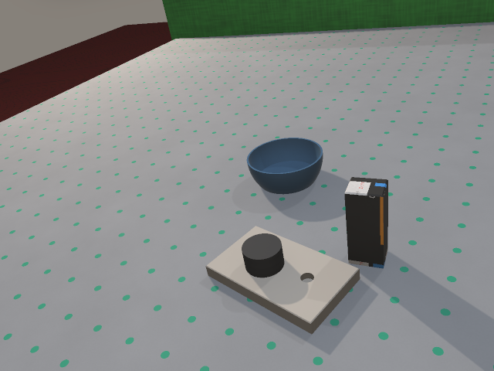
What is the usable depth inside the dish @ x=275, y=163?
roughly 19 mm
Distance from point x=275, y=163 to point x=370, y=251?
roughly 150 mm
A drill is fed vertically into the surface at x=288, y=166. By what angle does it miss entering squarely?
roughly 0 degrees
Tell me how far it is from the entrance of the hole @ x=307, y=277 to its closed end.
roughly 4 mm
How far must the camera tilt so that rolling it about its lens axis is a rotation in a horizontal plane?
roughly 59 degrees
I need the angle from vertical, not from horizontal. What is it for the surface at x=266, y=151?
roughly 9 degrees
